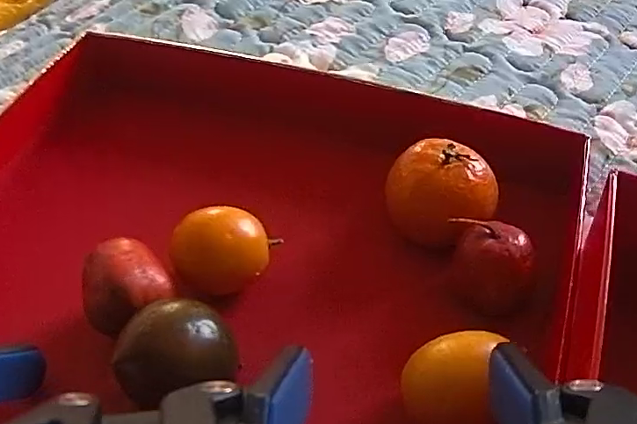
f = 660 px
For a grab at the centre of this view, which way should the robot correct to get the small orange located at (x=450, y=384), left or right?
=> right
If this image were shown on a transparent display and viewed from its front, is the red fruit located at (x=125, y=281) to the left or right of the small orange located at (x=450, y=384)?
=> left
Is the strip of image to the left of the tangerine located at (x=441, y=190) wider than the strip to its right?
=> yes
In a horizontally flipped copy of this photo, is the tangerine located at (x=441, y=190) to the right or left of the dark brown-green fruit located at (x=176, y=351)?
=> left
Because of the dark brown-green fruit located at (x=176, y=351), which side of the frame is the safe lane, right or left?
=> right
